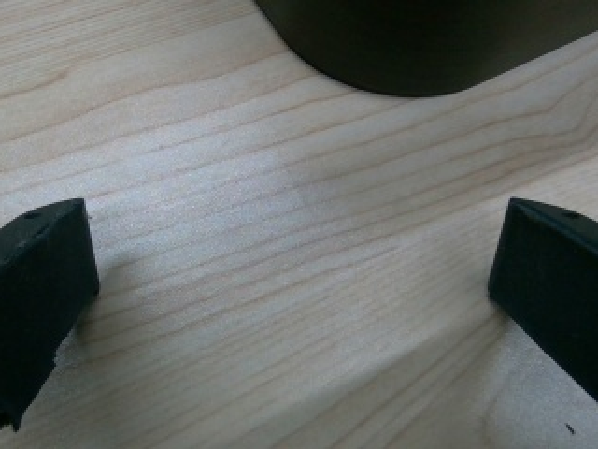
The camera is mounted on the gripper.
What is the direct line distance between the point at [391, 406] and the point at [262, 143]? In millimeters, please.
Roughly 71 mm in a straight line.
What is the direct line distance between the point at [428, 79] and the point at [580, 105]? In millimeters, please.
Roughly 48 mm in a straight line.
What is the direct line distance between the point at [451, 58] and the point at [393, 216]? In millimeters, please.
Roughly 42 mm in a straight line.
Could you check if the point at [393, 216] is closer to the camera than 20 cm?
Yes
